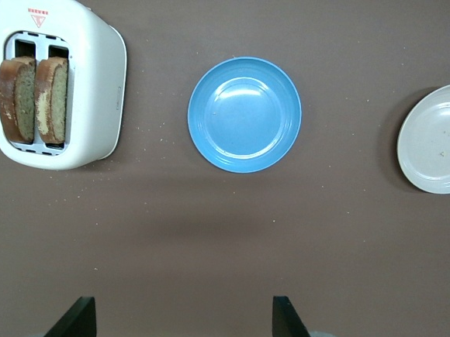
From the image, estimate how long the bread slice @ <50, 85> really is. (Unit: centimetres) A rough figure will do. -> About 10 centimetres.
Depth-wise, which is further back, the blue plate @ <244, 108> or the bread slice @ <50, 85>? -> The blue plate.
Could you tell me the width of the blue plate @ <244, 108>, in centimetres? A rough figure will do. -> About 20 centimetres.
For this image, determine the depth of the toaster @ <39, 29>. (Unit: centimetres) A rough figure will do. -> About 36 centimetres.
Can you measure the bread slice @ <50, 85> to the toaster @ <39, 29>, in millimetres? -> About 86 millimetres.
